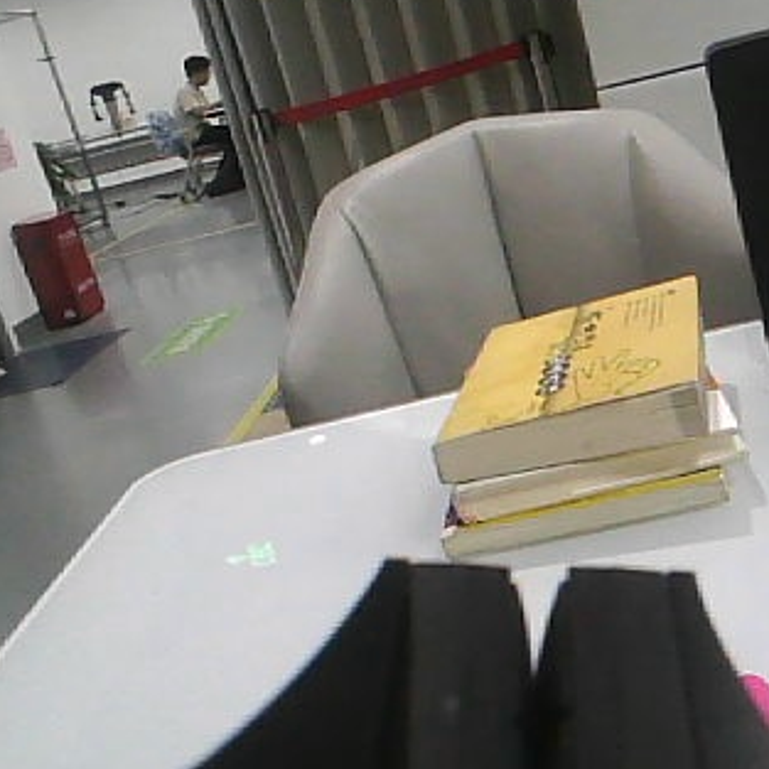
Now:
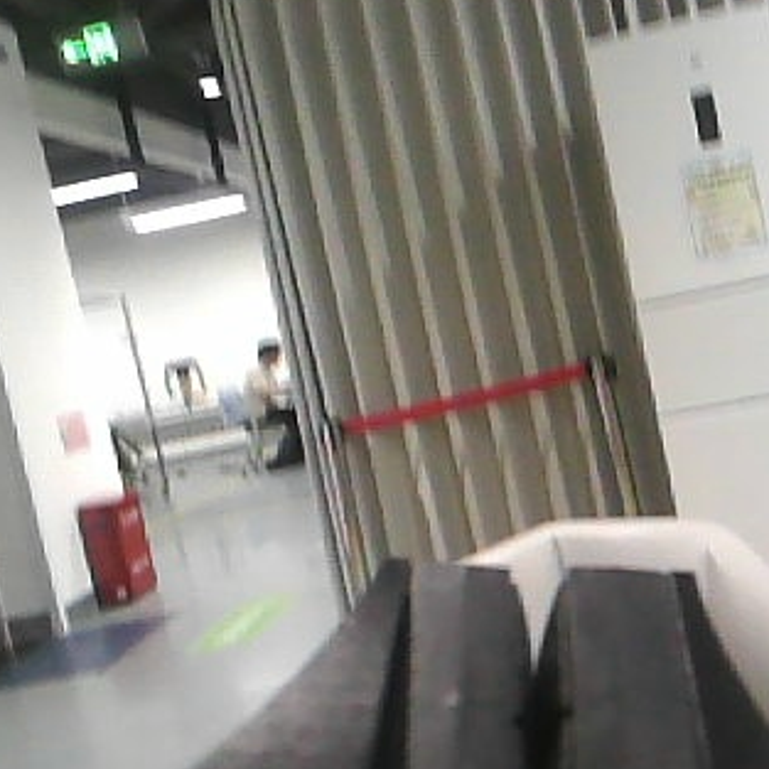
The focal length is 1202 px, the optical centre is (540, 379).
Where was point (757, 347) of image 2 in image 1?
[698, 7]
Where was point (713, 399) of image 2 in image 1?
[651, 71]
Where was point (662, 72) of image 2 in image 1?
out of view
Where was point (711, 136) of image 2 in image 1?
out of view
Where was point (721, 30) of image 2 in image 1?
out of view
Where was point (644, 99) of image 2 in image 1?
out of view
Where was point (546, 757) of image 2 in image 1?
on the gripper
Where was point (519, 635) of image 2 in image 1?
on the gripper
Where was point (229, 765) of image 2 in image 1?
on the gripper
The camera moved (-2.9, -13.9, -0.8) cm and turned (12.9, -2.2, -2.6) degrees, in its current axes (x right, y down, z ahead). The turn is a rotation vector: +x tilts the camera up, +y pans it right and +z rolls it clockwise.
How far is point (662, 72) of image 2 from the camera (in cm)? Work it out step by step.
Match in image 1: out of view, so can't triangulate
Depth by eye ≈ 335.7 cm
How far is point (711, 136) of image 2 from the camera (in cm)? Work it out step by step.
Match in image 1: out of view, so can't triangulate
Depth by eye ≈ 336.7 cm
